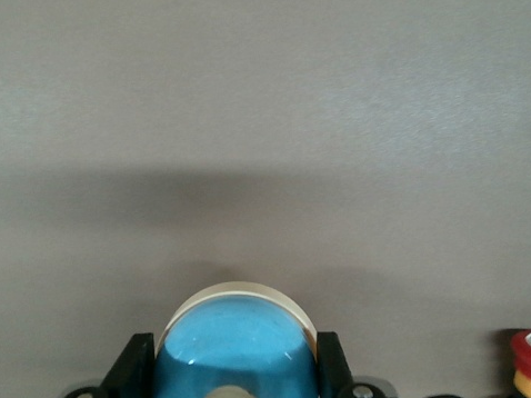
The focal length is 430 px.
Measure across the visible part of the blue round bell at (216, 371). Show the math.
True size ≈ 5.4 cm
Opposite edges: (154, 371), (314, 371)
Apparent size = 314 - 154 = 160 px
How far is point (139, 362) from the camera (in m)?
0.137
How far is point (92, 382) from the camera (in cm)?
23.6
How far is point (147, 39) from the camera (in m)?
0.217
